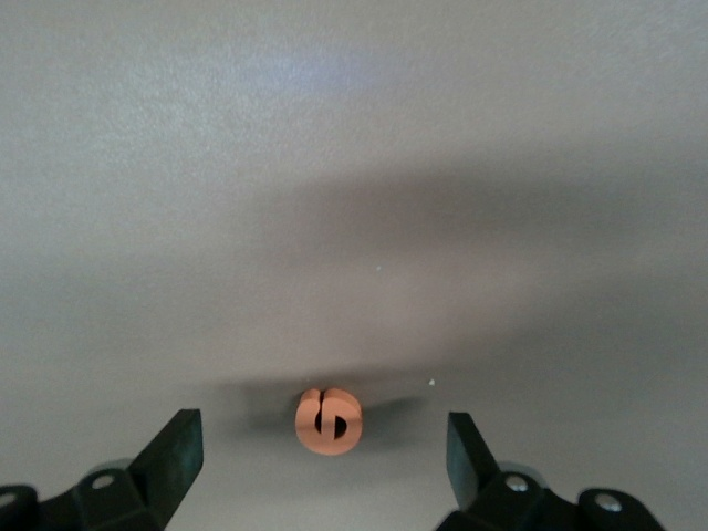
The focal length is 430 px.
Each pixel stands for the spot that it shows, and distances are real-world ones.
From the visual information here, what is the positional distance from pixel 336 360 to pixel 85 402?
10.5cm

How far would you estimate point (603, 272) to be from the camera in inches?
5.92

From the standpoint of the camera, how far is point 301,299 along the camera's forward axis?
15.7cm

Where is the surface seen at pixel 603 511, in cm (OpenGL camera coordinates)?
(5.4, -5.4, -9.4)

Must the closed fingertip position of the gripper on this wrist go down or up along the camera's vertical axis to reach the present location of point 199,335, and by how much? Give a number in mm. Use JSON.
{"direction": "up", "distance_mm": 34}

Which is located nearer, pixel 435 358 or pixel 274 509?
pixel 435 358

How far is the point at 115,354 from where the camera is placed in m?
0.166

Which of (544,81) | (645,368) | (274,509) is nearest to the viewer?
(544,81)

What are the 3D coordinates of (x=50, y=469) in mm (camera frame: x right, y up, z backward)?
(-131, -86, -181)

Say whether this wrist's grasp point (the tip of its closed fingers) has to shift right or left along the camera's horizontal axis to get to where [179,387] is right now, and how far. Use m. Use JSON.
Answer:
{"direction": "left", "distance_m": 0.059}

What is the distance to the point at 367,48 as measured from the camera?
13.6 cm

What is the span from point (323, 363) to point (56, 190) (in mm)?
115

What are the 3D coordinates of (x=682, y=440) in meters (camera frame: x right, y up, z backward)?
(0.127, -0.068, -0.165)

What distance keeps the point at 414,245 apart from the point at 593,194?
0.063 meters

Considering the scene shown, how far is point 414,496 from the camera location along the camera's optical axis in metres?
0.177

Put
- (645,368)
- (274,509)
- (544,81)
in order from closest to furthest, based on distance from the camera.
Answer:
(544,81), (645,368), (274,509)

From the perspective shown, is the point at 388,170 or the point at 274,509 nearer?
the point at 388,170

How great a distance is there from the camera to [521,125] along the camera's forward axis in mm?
140

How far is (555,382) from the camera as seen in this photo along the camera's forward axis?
0.529 feet

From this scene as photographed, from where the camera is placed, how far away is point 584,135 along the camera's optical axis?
0.458 feet

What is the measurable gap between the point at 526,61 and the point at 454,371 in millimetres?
109

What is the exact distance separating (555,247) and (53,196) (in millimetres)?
179

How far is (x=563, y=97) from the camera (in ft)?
0.450

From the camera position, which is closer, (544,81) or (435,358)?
(544,81)

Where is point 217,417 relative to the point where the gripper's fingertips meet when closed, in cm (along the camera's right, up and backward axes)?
(-4.5, -0.1, -0.7)

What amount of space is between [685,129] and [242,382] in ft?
0.585

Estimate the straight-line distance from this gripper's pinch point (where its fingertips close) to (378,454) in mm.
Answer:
27
